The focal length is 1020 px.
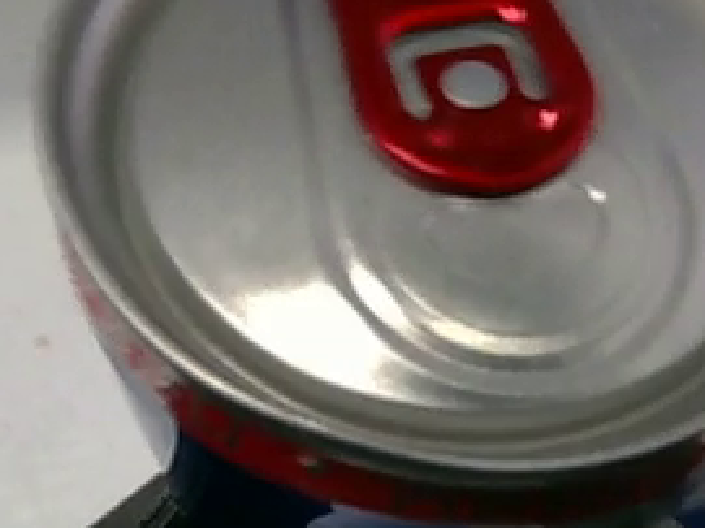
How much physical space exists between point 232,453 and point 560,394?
0.026 meters

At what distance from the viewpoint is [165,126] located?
8.6 centimetres

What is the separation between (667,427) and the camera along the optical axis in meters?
0.073

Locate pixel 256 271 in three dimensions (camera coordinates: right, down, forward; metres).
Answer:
(-0.007, 0.001, 0.080)

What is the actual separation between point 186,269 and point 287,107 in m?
0.016

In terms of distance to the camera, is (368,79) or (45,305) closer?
(368,79)

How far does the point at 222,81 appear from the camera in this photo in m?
0.087

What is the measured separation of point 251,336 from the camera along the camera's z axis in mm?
78

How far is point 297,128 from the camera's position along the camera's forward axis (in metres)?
0.086

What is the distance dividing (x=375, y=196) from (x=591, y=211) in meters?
0.018

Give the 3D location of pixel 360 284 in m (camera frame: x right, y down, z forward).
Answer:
(0.001, 0.002, 0.080)

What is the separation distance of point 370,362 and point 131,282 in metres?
0.019

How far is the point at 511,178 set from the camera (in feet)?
0.270

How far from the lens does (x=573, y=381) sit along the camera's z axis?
0.075 metres

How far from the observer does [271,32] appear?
90mm

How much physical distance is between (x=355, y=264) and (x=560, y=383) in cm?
1.9

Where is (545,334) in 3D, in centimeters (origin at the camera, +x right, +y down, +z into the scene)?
(1.5, 0.5, 7.7)

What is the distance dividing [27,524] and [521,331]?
0.132 meters

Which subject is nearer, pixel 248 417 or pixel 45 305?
pixel 248 417

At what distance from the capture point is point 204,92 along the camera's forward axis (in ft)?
0.286
